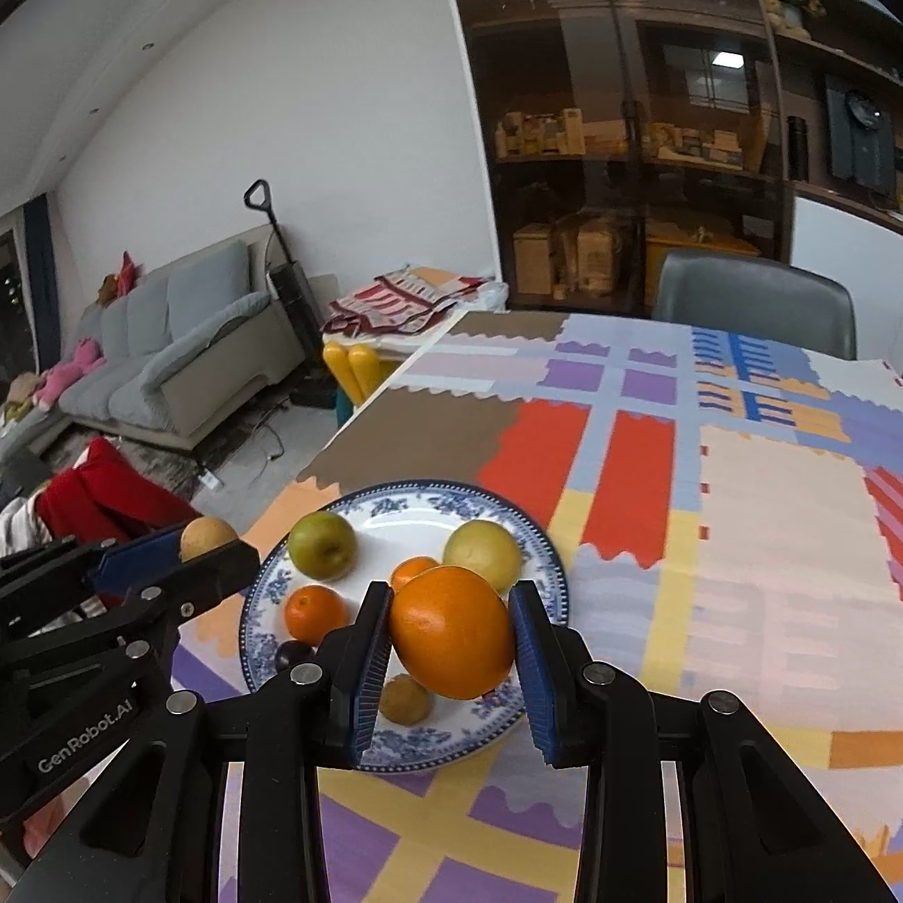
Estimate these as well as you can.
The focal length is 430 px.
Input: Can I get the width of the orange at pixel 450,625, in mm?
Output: 30 mm
